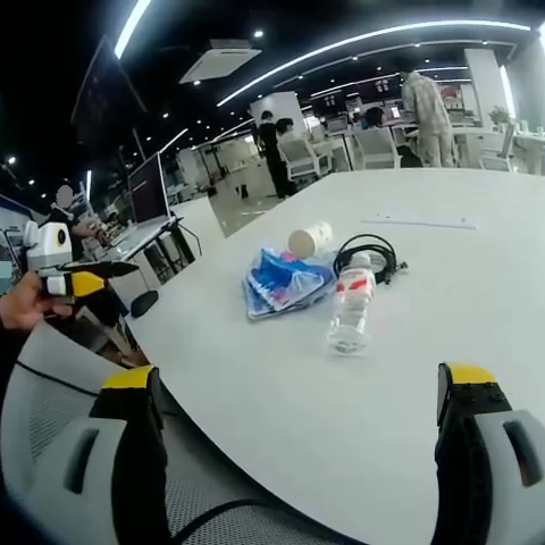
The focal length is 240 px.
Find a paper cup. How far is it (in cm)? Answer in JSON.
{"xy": [308, 241], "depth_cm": 48.0}
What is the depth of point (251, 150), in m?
5.05
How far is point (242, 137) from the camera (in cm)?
487.0
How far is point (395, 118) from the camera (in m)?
2.55
